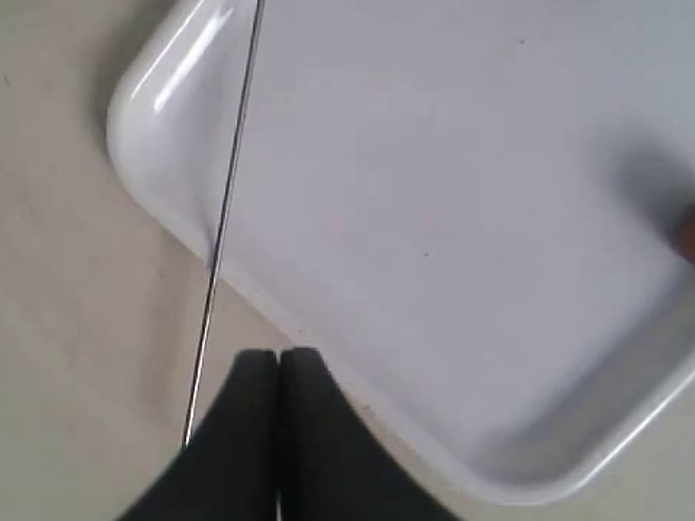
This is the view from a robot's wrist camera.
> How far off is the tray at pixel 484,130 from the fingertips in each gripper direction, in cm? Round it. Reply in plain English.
Go 7 cm to the right, 2 cm up and 12 cm forward.
